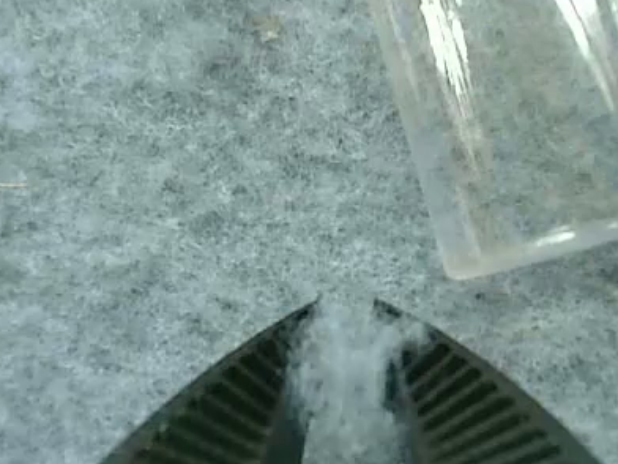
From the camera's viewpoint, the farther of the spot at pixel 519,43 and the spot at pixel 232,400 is the spot at pixel 519,43.
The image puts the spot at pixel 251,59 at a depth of 145 mm.
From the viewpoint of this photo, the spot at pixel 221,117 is 145 mm away.
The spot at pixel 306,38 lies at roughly 144 mm from the camera.
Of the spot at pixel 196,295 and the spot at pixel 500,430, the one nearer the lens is the spot at pixel 500,430.
